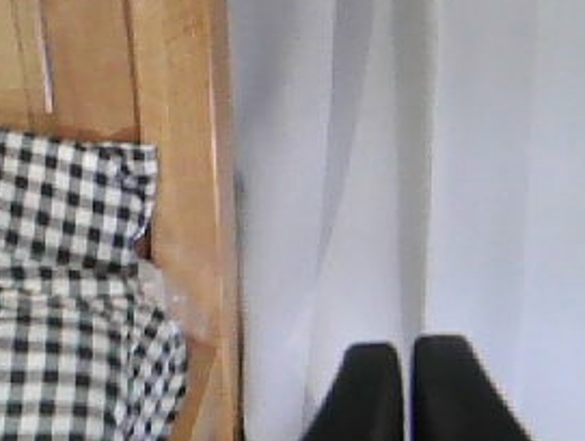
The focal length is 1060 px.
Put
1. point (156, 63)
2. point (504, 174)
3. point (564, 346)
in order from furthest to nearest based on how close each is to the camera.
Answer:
1. point (564, 346)
2. point (504, 174)
3. point (156, 63)

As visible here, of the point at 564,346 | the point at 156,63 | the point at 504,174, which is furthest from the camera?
the point at 564,346

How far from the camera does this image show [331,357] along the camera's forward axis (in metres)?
1.006

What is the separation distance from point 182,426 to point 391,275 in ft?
0.762

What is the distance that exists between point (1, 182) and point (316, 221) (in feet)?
0.923

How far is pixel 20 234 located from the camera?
834 mm

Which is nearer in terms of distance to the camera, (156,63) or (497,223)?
(156,63)

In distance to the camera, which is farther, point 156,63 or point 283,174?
point 283,174

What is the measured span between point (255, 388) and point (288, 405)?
1.35 inches

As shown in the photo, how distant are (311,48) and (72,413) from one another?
0.382 meters

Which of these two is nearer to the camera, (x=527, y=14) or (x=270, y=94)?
(x=527, y=14)

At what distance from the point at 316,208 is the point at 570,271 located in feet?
0.781

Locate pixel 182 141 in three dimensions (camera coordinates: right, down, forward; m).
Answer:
(-0.085, -0.062, 0.845)

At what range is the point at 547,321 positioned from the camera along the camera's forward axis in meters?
0.981

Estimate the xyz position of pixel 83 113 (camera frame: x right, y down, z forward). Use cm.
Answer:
(-16.3, -8.4, 85.6)

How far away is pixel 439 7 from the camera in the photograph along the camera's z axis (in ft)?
2.676

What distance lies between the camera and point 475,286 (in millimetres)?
948

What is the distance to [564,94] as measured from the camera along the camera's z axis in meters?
0.889

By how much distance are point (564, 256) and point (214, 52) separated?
37.2cm

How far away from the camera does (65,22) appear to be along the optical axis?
81.4cm

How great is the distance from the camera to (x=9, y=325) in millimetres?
734

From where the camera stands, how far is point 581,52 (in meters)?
0.871

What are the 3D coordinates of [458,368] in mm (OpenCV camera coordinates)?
(17, 15, 109)
